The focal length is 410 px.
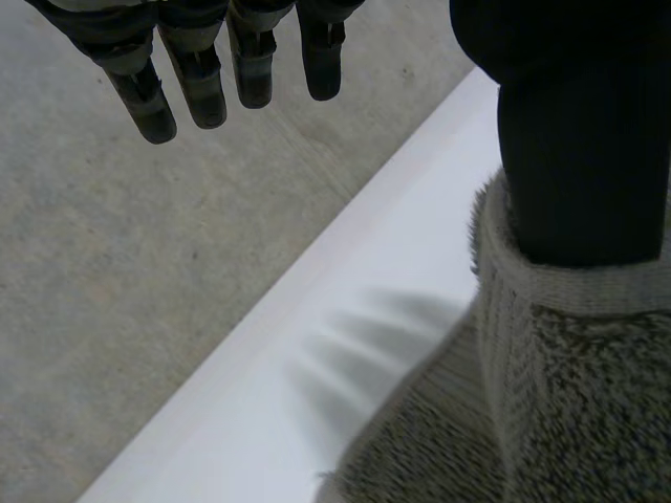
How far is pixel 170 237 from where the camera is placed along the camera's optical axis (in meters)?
0.51

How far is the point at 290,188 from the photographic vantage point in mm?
566

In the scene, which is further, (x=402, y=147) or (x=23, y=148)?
(x=402, y=147)

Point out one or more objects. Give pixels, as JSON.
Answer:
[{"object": "towel", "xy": [566, 409]}]

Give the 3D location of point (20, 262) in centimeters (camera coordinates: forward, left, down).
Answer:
(44.5, 34.5, 0.8)

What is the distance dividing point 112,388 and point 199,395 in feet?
0.39

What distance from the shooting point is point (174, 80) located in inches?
19.83

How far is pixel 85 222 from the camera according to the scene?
1.540 ft

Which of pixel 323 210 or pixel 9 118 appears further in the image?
pixel 323 210

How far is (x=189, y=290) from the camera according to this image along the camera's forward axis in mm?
514

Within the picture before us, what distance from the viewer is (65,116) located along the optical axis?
46.1 centimetres

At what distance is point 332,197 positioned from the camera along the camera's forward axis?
590 mm

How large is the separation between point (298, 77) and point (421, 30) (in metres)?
0.23

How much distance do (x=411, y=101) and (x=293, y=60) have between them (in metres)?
0.20

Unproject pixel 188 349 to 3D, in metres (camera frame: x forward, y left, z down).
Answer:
(0.513, 0.185, 0.118)

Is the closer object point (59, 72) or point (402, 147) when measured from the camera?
point (59, 72)

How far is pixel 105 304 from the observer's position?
0.48 metres

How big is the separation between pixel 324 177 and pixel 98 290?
32.1 centimetres
